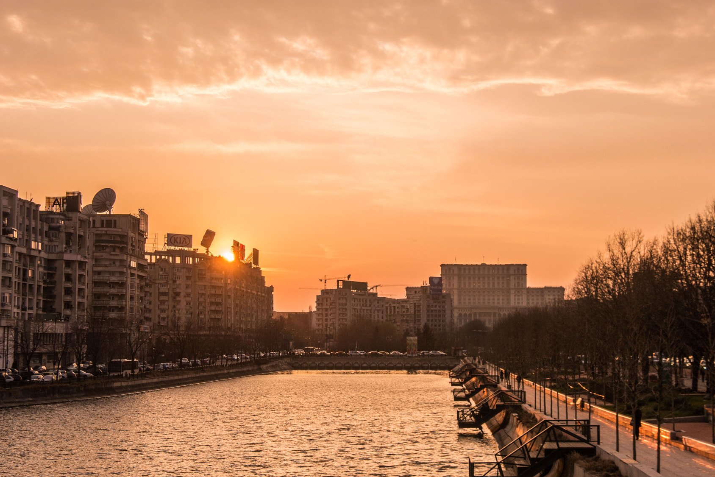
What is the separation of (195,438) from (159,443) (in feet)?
10.5

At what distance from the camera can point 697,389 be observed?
184 ft

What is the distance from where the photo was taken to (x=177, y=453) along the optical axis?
1893 inches

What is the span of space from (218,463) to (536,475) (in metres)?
19.5

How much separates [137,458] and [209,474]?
7.47m

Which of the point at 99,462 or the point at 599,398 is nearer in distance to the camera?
the point at 99,462

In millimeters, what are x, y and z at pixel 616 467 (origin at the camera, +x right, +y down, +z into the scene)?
(8727, 7697, 26157)

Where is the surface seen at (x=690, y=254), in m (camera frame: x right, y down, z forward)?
(24.47, 1.15, 56.63)

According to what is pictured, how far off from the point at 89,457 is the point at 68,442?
6843 mm

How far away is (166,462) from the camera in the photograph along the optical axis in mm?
44747

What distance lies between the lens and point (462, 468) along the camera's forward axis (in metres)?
42.2

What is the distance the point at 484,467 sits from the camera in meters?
40.3

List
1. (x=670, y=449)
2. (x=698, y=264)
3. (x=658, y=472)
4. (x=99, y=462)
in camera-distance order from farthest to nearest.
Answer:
(x=698, y=264)
(x=99, y=462)
(x=670, y=449)
(x=658, y=472)

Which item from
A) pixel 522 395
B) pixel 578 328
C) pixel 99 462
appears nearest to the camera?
pixel 99 462

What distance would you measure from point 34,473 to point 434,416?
126ft

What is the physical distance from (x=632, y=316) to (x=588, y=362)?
92.8 ft

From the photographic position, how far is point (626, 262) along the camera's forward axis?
224 feet

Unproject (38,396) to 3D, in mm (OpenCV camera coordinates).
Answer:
(-30237, 15004, 75673)

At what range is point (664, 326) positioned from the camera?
48185mm

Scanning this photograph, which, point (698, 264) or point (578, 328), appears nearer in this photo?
point (698, 264)

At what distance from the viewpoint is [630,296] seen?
2246 inches

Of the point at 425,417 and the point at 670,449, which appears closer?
the point at 670,449

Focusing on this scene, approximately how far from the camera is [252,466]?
1711 inches
